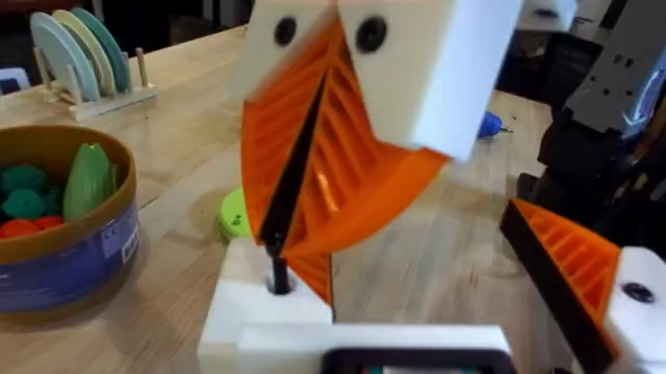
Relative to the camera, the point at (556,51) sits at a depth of 1681 mm.
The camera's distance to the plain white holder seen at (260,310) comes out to 121 mm.
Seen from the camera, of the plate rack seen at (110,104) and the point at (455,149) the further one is the plate rack seen at (110,104).
